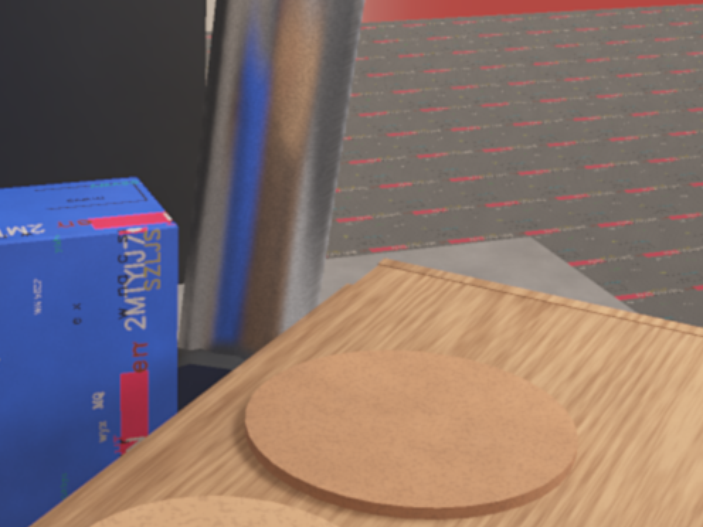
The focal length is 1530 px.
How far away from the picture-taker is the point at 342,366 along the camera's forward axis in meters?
0.505

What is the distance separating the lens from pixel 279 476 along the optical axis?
1.447 ft

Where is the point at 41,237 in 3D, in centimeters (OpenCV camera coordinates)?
(-10.7, -0.9, 52.4)

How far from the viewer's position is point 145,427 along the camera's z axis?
0.566m

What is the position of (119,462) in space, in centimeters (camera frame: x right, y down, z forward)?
(-7.1, 6.1, 46.3)

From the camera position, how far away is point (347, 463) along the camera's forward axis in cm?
44.4

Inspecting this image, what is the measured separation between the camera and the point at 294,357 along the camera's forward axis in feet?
1.699

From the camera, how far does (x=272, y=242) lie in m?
0.649

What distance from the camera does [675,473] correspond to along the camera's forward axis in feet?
1.503

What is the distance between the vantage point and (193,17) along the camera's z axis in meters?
0.845

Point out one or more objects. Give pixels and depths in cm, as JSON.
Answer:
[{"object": "coaster", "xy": [411, 435], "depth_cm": 46.2}]
